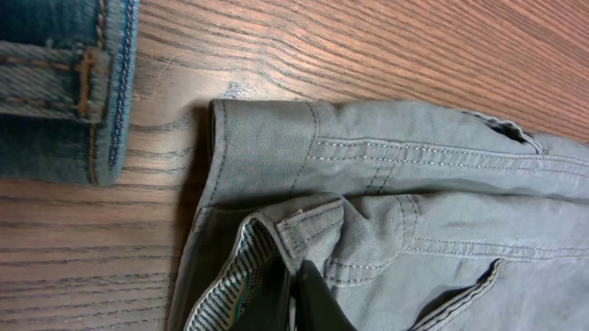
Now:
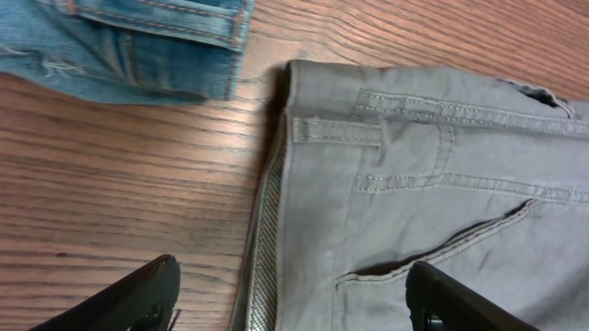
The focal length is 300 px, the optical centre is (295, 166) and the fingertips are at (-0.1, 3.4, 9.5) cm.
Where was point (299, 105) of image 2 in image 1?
[229, 164]
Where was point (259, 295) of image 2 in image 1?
out of view
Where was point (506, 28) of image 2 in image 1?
[467, 52]
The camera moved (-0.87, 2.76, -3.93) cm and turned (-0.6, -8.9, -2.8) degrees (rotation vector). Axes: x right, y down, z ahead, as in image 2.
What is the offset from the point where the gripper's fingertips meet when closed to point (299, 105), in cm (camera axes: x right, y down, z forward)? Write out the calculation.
Same point in image 1: (229, 164)
Lens distortion: small
Corrected for the turn = (229, 164) rotated by (0.6, 8.9, 2.8) degrees = (277, 159)
Parallax in y = 159 − 105 = 54 px
Pixels from centre = 159 − 166 = -7 px
Depth = (focal length × move down − pixels from centre × move ahead) ÷ parallax = (300 × 2.76 − (-7) × (-3.93)) ÷ 54 = (828 − 27.51) ÷ 54 = 800.49 ÷ 54 = 14.8 cm
Right of the camera = (x − centre x) × depth ÷ focal length = (299 − 295) × 14.8 ÷ 300 = 0.2 cm
Down from the camera = (y − centre y) × depth ÷ focal length = (105 − 166) × 14.8 ÷ 300 = -3.0 cm
From the fingertips = (right, down, depth) − fingertips = (0.2, -3.0, 14.8) − (-0.1, 3.4, 9.5) = (0.3, -6.4, 5.3) cm
Would closing now pinch that exact spot? no
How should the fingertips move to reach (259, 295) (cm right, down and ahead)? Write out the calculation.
Same point in image 1: out of view, so can't triangulate
Depth ≈ 16.2 cm
Right of the camera = (x − centre x) × depth ÷ focal length = (259 − 295) × 16.2 ÷ 300 = -1.9 cm
Down from the camera = (y − centre y) × depth ÷ focal length = (295 − 166) × 16.2 ÷ 300 = 7.0 cm
From the fingertips = (right, down, depth) − fingertips = (-1.9, 7.0, 16.2) − (-0.1, 3.4, 9.5) = (-1.8, 3.6, 6.7) cm
Would closing now pinch that exact spot? no
